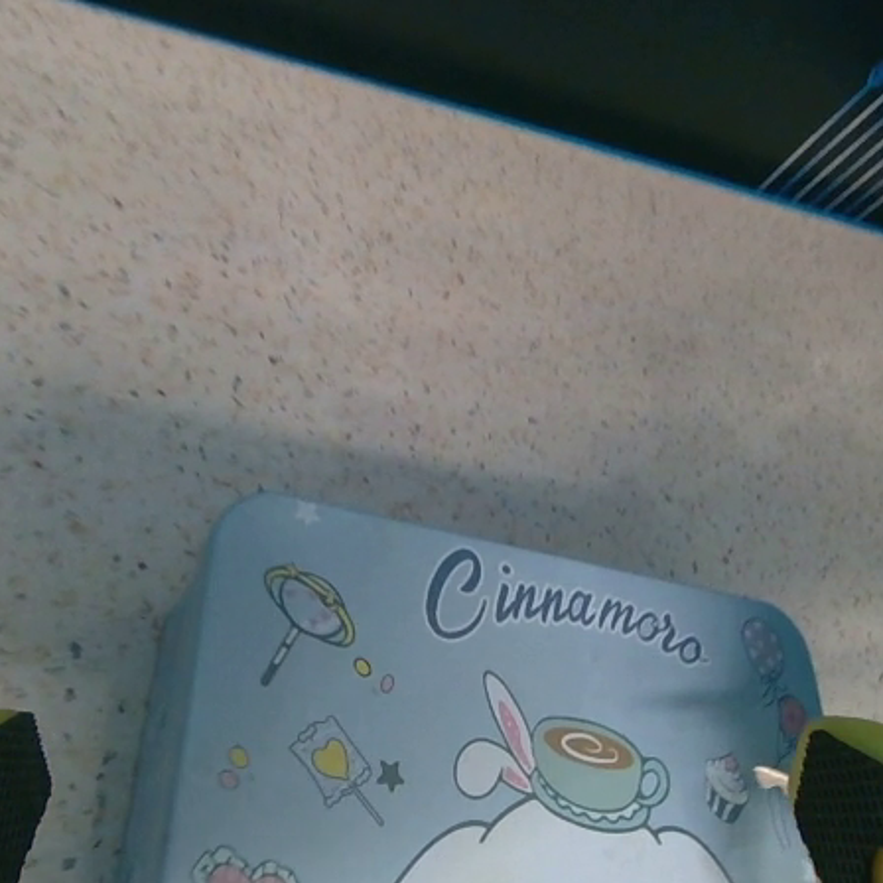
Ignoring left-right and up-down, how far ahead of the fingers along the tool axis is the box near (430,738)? 0.048 m
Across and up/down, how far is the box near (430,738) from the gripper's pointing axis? 0.004 m right and 0.048 m down
